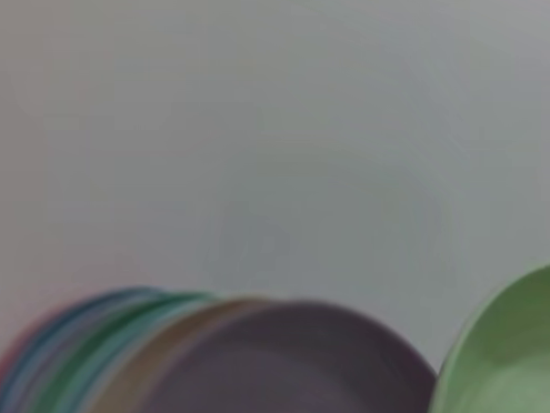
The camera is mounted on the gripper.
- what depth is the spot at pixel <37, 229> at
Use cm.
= 43.4
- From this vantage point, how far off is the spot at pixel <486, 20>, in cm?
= 55.9
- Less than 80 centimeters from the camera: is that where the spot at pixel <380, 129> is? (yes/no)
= Yes.
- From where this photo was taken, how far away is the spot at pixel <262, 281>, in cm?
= 49.7
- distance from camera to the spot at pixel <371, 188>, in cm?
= 52.9
